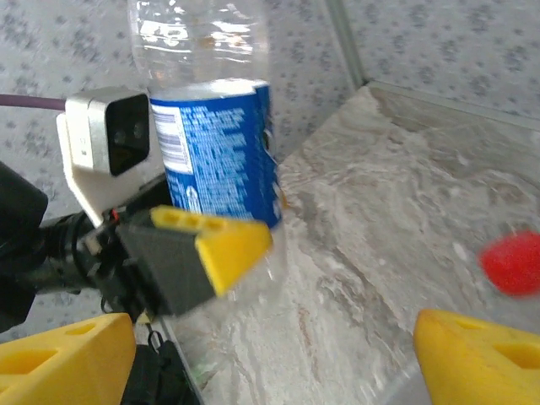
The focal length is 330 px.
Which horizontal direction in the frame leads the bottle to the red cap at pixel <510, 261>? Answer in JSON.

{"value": "right"}

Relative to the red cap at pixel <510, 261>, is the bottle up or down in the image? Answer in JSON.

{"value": "up"}

